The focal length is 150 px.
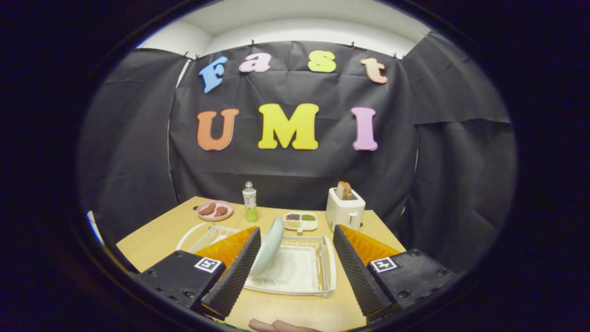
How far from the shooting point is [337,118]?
832mm

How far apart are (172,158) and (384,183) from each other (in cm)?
155.5

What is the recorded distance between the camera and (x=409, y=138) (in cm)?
80.2

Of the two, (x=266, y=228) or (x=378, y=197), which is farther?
(x=378, y=197)

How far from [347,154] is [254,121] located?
1.959 feet

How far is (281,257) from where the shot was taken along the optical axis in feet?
1.328

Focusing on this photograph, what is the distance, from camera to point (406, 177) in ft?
2.744

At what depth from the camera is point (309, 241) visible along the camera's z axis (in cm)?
49.9

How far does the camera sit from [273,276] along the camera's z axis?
0.996 ft

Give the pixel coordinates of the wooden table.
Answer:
(156, 240)

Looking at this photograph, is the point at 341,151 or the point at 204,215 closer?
the point at 204,215

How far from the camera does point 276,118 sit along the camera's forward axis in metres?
0.822

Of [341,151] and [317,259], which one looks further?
[341,151]

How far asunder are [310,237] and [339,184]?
0.340 metres

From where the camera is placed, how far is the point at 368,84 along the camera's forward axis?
2.581 ft

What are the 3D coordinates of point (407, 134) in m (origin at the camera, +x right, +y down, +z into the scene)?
(0.752, -0.286, 0.803)

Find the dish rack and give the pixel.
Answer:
(322,271)

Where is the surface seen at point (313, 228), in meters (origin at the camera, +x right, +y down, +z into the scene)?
(0.061, 0.290, 0.603)

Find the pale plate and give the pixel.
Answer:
[269, 247]

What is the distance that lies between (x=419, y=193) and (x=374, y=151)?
0.459m
